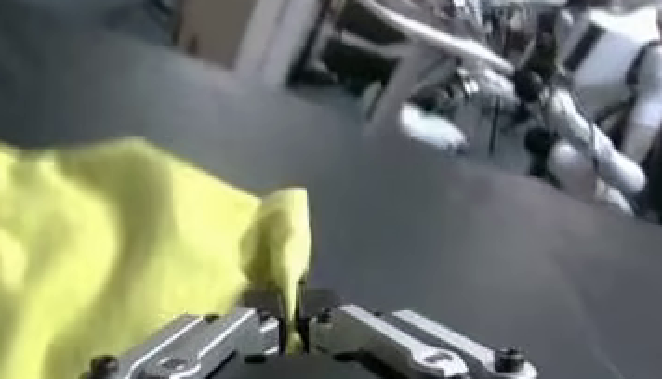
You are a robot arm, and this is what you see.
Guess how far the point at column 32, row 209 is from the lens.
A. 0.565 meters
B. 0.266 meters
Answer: B
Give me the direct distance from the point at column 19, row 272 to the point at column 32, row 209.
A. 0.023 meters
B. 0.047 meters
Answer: B
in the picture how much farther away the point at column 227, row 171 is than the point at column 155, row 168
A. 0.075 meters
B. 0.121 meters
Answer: B
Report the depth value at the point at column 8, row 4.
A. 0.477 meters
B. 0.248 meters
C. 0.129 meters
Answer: A
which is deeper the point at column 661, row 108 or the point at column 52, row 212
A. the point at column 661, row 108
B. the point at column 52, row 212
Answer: A
